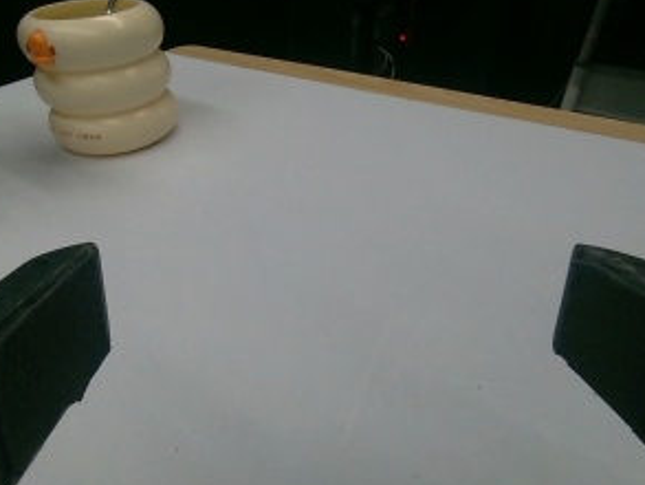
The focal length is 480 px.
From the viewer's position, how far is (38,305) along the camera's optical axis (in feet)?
0.208

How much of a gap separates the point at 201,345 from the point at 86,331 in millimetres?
140

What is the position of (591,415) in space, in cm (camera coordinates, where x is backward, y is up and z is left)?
(-18.6, -6.6, -10.1)

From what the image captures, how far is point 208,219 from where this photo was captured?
292mm

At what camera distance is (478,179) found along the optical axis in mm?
332

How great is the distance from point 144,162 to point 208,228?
10.8 cm

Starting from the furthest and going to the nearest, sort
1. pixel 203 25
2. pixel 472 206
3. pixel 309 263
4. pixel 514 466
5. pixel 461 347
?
pixel 203 25, pixel 472 206, pixel 309 263, pixel 461 347, pixel 514 466

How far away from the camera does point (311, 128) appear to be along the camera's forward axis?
1.312ft

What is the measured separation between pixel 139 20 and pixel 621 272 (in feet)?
1.130

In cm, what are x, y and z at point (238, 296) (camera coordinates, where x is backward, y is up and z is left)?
(-23.7, -2.7, 4.2)

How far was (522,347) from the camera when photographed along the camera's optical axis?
0.214 metres

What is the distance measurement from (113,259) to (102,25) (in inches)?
6.49

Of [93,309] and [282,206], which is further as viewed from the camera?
[282,206]

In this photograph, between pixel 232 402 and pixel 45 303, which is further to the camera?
pixel 232 402

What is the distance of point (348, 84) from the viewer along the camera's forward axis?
529 mm

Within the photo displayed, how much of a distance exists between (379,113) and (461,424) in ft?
0.991

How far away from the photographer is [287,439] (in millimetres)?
176

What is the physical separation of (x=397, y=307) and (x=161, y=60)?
26.5cm

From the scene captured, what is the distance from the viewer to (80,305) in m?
0.074

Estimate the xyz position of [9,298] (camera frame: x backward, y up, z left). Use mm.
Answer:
(-64, -8, 44)

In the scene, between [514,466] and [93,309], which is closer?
[93,309]

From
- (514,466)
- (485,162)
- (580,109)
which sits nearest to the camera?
(514,466)

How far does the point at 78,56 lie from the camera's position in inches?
12.25
